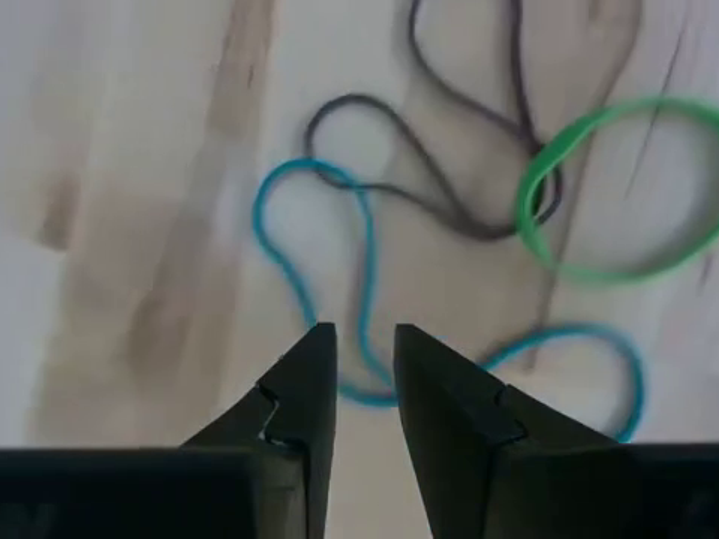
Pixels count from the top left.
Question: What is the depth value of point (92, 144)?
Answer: 143 millimeters.

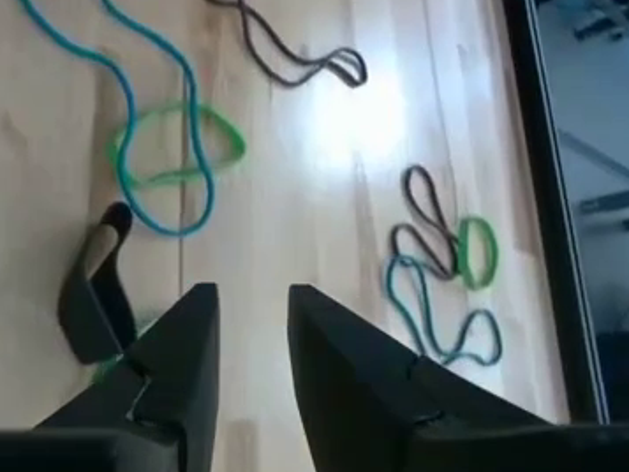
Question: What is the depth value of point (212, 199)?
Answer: 260 millimeters.

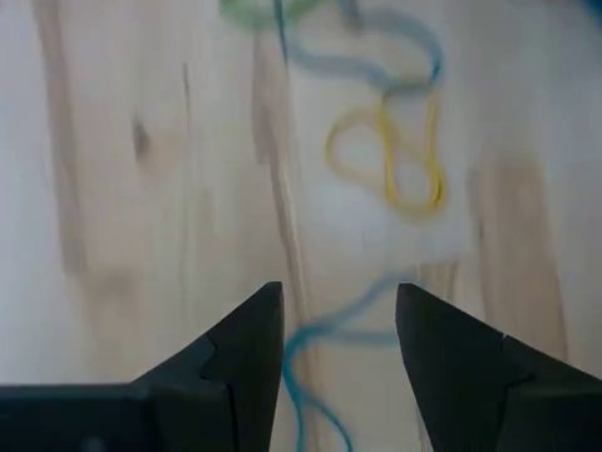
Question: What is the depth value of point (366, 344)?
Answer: 215 millimeters.

